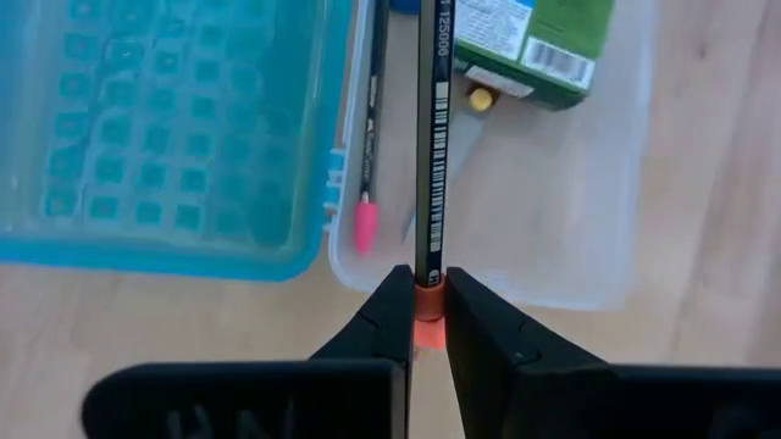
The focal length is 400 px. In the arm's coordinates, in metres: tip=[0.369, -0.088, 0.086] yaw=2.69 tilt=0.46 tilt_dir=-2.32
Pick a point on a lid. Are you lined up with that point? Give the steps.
Lid: pixel (169, 109)
Going straight down, the gripper lands at: (430, 292)
Offset right in the image ≈ -0.103 m
Offset up in the image ≈ 0.077 m
Image right, in the arm's axes = (cos(yaw), sin(yaw)) = (cos(2.69), sin(2.69)) = (-0.900, 0.436)
Image up, in the arm's axes = (-sin(yaw), cos(yaw)) = (-0.436, -0.900)
Move = offset right * image right + offset up * image up = -0.103 * (-0.900, 0.436) + 0.077 * (-0.436, -0.900) = (0.059, -0.114) m
New position = tip + move = (0.369, -0.088) + (0.059, -0.114) = (0.428, -0.202) m
Length of the move = sqrt(0.059^2 + (-0.114)^2) = 0.128 m
Lined up (within 0.02 m)? 0.128 >= 0.02, so no
